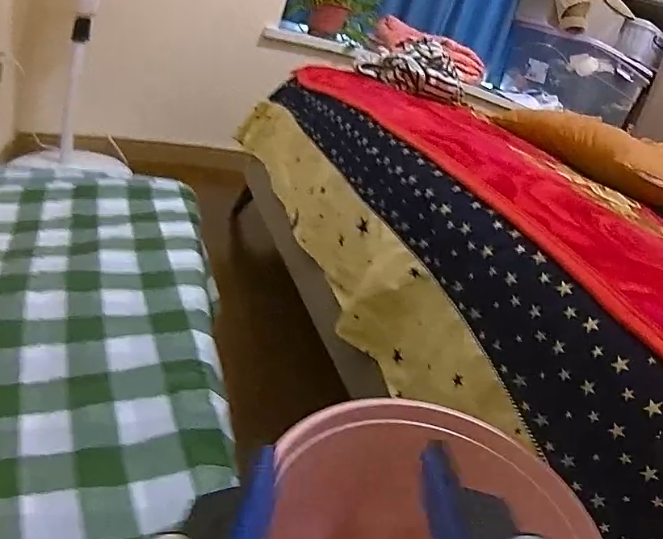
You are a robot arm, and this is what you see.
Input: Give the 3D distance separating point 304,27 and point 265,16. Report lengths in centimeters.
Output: approx. 39.1 cm
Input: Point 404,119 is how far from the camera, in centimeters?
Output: approx. 67.8 cm
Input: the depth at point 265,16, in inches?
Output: approx. 56.3 in
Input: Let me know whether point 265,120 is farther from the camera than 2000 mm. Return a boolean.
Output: false
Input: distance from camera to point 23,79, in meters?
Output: approx. 1.238 m
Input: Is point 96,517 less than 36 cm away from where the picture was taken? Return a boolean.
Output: true
